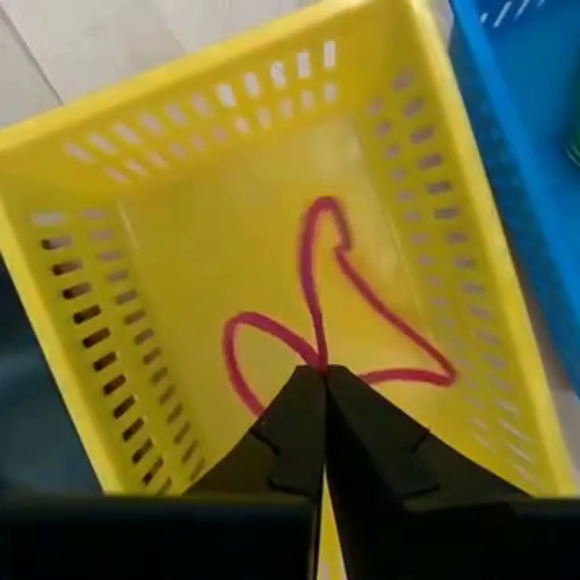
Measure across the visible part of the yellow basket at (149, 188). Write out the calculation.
Physical size ≈ 11.3 cm
Opposite edges: (52, 370), (500, 230)
Size in pixels = √((500 - 52)² + (370 - 230)²) = 469 px
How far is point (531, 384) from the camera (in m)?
0.128
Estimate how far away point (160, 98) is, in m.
0.126
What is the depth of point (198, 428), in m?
0.188
